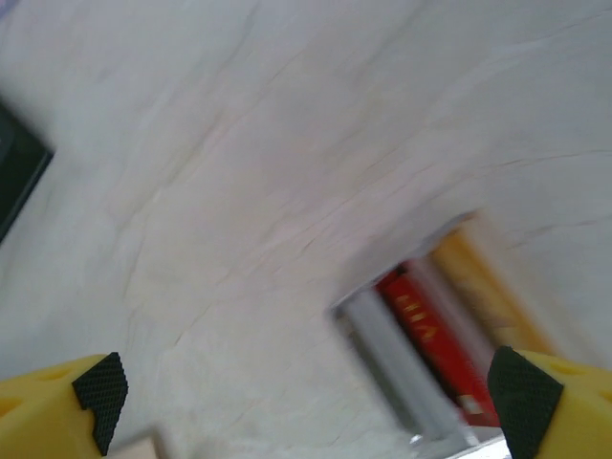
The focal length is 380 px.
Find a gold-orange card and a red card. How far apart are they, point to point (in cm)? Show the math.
Gold-orange card: pixel (483, 292), depth ~ 20.0 cm
Red card: pixel (432, 347), depth ~ 20.2 cm
Offset across the image ~ 4.0 cm
Depth offset = 20.2 - 20.0 = 0.2 cm
Distance = sqrt(offset across the image**2 + depth offset**2) = sqrt(4.0**2 + 0.2**2) = 4.0 cm
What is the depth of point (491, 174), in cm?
25.0
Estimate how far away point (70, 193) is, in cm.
38.7
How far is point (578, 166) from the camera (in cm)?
23.3
